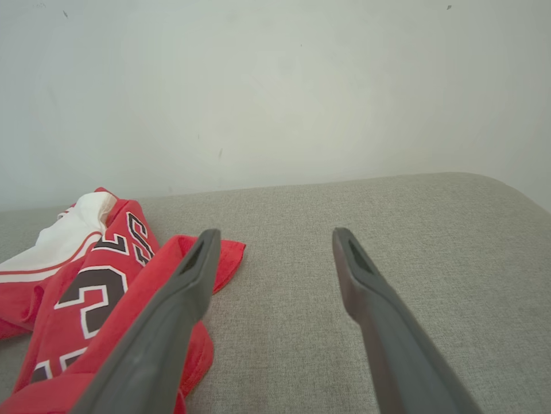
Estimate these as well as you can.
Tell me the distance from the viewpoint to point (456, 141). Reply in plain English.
About 0.495 metres from the camera.
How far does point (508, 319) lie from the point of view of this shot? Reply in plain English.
Approximately 0.196 metres.
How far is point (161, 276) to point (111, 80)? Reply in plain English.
Straight line: 0.400 metres.
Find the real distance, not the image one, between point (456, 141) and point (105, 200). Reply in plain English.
That's roughly 0.547 metres.
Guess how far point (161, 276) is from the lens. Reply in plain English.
Around 0.199 metres.
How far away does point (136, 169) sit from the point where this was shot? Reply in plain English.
Roughly 0.541 metres from the viewpoint.
